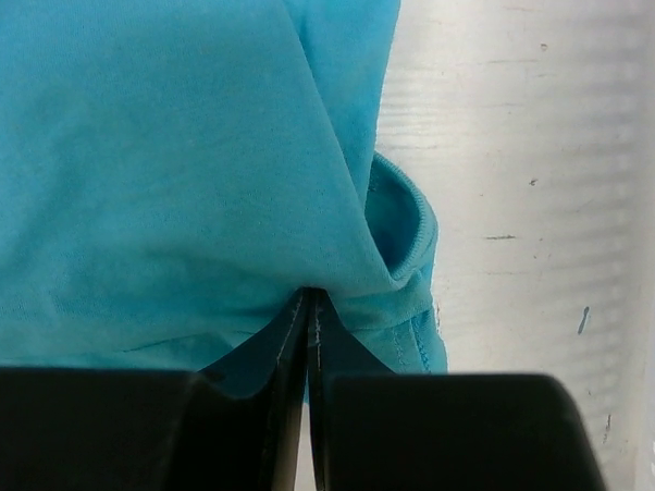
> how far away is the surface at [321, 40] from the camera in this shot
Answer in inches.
The range from the camera to the surface at [321, 40] is 5 inches.
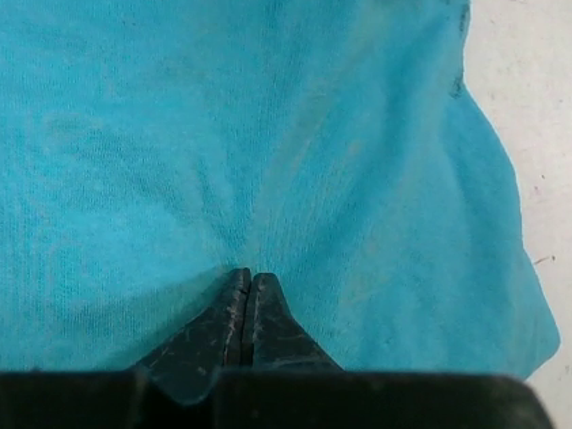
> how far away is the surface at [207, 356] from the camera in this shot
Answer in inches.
The range from the camera to the surface at [207, 356] is 3 inches.
